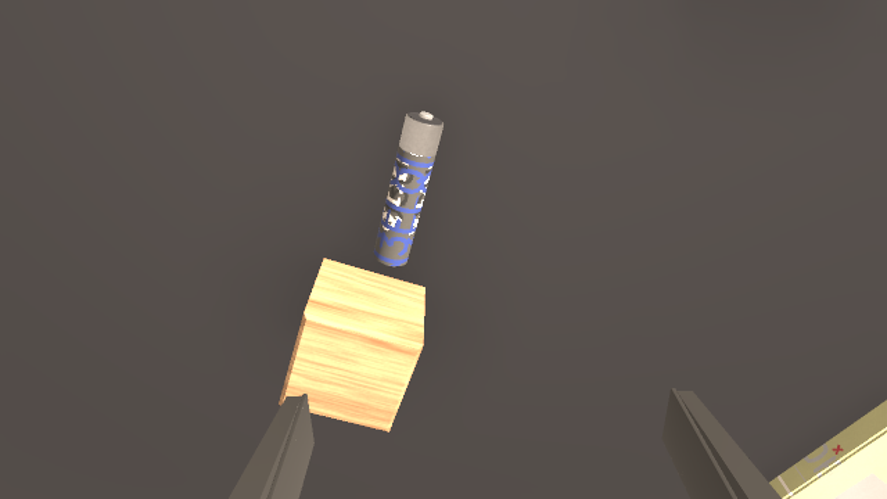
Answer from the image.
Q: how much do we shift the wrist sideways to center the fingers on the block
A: 3.6 centimetres to the left
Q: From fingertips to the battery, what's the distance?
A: 6.7 centimetres
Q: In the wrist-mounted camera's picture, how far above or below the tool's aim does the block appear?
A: 2.0 centimetres up
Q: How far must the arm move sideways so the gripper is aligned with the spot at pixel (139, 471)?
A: 12.8 centimetres to the left
